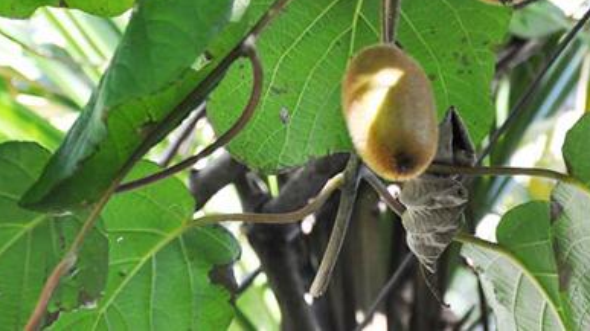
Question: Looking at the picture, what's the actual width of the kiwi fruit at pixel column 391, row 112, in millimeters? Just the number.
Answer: 40

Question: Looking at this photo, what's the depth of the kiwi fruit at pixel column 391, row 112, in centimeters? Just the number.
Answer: 91.8

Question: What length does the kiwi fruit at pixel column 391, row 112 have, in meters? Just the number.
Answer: 0.062

